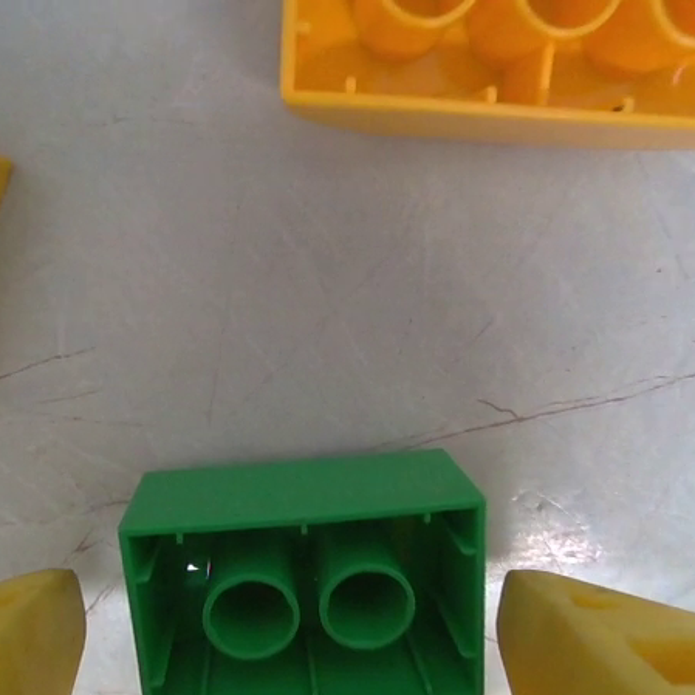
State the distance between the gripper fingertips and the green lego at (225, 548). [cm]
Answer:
1.5
